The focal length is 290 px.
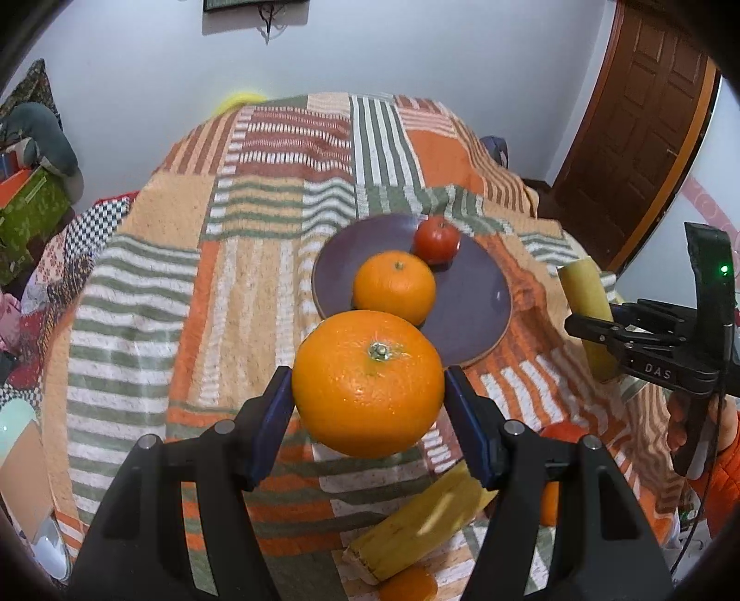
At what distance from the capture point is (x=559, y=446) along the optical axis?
0.201 feet

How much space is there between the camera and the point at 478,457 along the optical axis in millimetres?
67

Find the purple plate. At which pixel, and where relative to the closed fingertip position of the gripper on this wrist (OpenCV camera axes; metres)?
(467, 301), offset (0.094, -0.032, 0.134)

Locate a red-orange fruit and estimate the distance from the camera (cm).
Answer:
(562, 432), 15.4 cm

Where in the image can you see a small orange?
(410, 587)

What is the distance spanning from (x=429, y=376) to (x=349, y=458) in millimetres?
112

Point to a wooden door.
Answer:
[648,116]

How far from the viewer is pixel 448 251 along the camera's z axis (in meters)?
0.273

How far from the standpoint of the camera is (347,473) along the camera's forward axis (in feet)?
0.533

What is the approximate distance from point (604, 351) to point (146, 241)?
17.99 inches

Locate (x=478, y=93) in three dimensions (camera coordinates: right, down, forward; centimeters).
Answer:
(57.9, -110.3, 115.1)

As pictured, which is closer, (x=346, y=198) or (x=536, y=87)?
(x=346, y=198)

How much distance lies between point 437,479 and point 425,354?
11.7 centimetres

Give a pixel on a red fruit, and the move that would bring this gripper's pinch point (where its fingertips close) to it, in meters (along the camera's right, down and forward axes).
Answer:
(436, 241), offset (0.064, -0.091, 0.137)

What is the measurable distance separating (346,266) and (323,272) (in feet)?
0.079

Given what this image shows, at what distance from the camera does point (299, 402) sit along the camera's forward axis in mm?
98

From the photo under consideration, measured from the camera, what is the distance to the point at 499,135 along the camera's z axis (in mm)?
1424

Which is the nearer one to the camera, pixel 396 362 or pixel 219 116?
pixel 396 362

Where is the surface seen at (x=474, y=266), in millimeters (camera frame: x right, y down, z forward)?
(111, -35, 292)

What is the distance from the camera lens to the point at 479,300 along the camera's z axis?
0.264m

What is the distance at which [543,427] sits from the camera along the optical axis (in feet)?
0.596

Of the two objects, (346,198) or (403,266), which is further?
(346,198)
